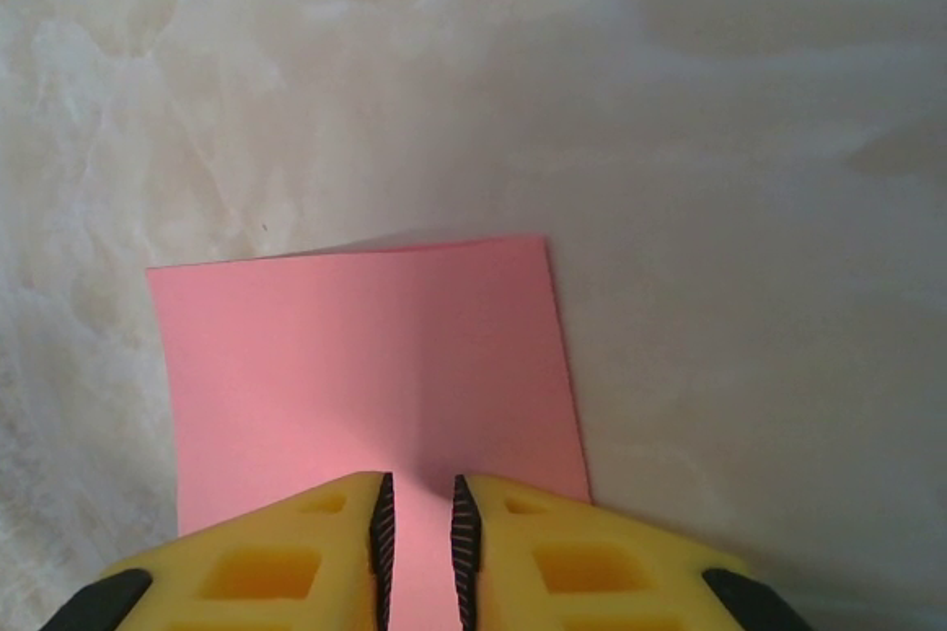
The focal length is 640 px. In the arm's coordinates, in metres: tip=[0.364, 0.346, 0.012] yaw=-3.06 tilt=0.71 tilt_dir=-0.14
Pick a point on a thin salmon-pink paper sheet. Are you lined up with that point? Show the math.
Thin salmon-pink paper sheet: pixel (413, 362)
Going straight down, the gripper lands at: (442, 492)
Error right in the image: about -0.005 m
Error up in the image: about 0.020 m
Image right, in the arm's axes = (cos(yaw), sin(yaw)) = (cos(-3.06), sin(-3.06)) = (-0.997, -0.082)
Image up, in the arm's axes = (-sin(yaw), cos(yaw)) = (0.082, -0.997)
Move = error right * image right + error up * image up = -0.005 * (-0.997, -0.082) + 0.020 * (0.082, -0.997) = (0.007, -0.020) m
New position = tip + move = (0.364, 0.346) + (0.007, -0.020) = (0.371, 0.326) m
Length of the move = sqrt(0.007^2 + (-0.020)^2) = 0.021 m
Lined up (within 0.02 m)? 0.021 >= 0.02, so no
